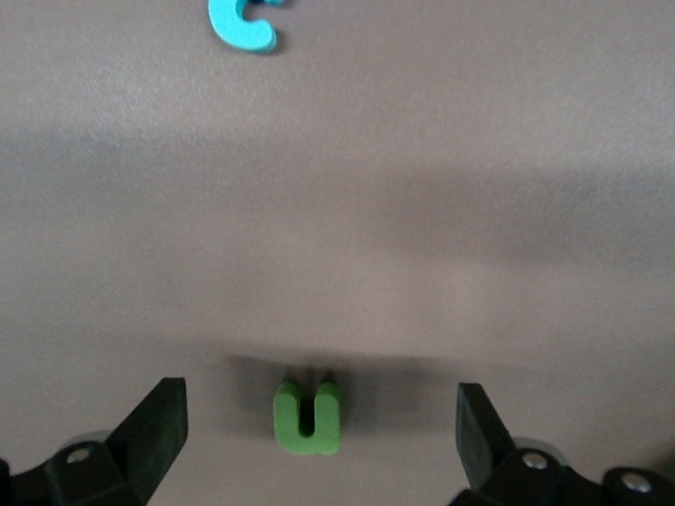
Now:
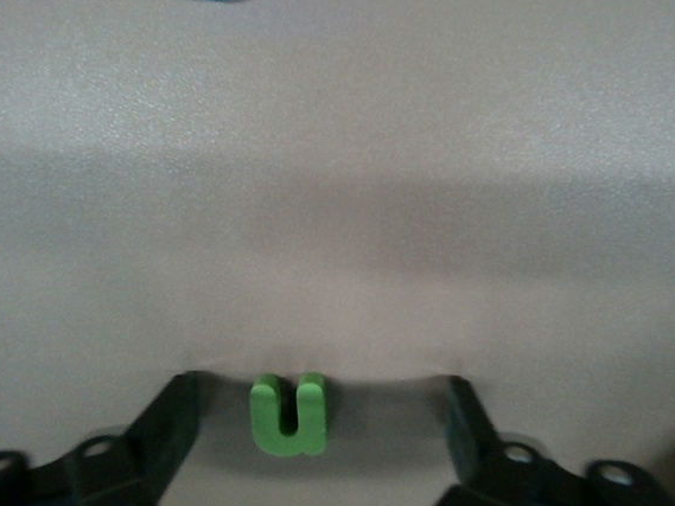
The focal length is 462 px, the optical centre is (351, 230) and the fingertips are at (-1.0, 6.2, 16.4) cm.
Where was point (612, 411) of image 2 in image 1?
[620, 410]
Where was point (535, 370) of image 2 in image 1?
[544, 364]
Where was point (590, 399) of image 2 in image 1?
[598, 397]
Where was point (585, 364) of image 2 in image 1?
[594, 359]
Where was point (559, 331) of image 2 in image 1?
[569, 323]
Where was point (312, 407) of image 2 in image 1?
[328, 415]
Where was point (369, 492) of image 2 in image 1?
[378, 487]
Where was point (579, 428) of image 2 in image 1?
[585, 427]
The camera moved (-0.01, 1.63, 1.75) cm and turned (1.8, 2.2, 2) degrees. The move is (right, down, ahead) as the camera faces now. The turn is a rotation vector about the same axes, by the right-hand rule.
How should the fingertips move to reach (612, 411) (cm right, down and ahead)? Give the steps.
In image 1: (620, 410)
Lens distortion: small
With the camera's turn undone = (620, 410) rotated by (-1.8, -2.2, -2) degrees = (606, 414)
Disparity in x = 606 - 612 = -6 px, too small to triangulate
Depth ≈ 14.8 cm
Right of the camera ≈ 8.5 cm
Down from the camera ≈ 5.9 cm
From the fingertips = (right, down, depth) - fingertips = (8.5, 5.9, 14.8) - (-1.0, 6.2, 16.4) = (9.5, -0.3, -1.6) cm
If I closed now, would that point be between the fingertips? no
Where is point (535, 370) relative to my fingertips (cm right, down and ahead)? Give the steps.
In image 1: (544, 364)
Lens distortion: small
With the camera's turn undone = (544, 364) rotated by (-1.8, -2.2, -2) degrees = (530, 371)
Disparity in x = 530 - 535 = -5 px, too small to triangulate
Depth ≈ 14.6 cm
Right of the camera = (x - centre x) × depth / focal length = (535 - 351) × 14.6 / 462 = 5.8 cm
Down from the camera = (y - centre y) × depth / focal length = (370 - 230) × 14.6 / 462 = 4.4 cm
From the fingertips = (right, down, depth) - fingertips = (5.8, 4.4, 14.6) - (-1.0, 6.2, 16.4) = (6.8, -1.8, -1.8) cm
If I closed now, would that point be between the fingertips? no
